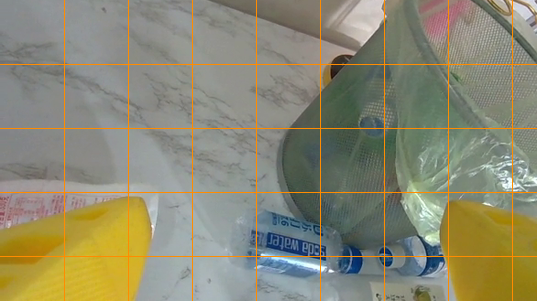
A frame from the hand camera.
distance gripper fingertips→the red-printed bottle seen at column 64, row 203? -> 28.2 cm
